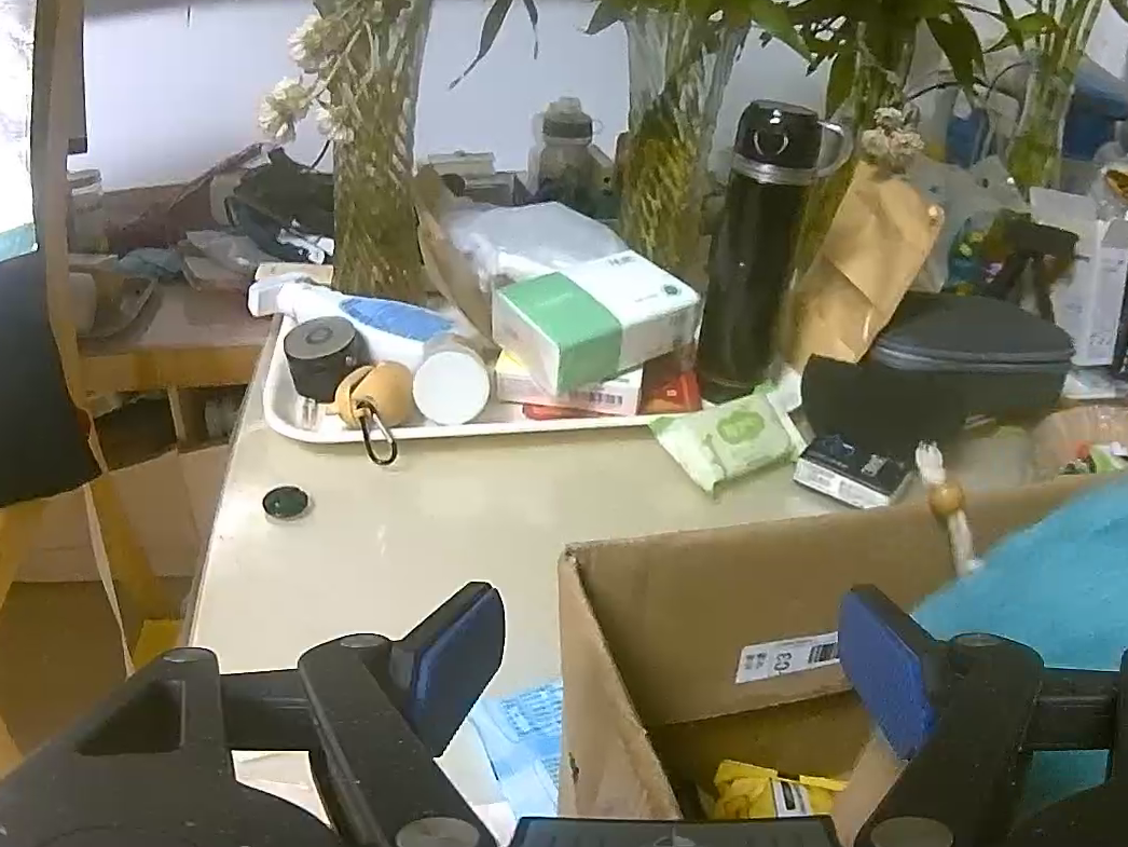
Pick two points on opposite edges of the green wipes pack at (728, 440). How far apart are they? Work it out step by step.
Physical size: about 5.5 cm
Edges: (715, 406), (743, 478)
Size in the image = sqrt((743 - 715)^2 + (478 - 406)^2) = 77 px
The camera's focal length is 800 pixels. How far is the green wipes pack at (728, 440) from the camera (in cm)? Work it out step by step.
Distance = focal length * physical size / size in the image = 800 * 5.5 / 77 = 57.1 cm
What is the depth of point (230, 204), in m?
0.853
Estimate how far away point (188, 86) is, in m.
0.957
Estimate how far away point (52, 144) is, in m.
0.525
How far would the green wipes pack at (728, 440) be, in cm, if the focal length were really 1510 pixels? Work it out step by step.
Distance = focal length * physical size / size in the image = 1510 * 5.5 / 77 = 107.9 cm
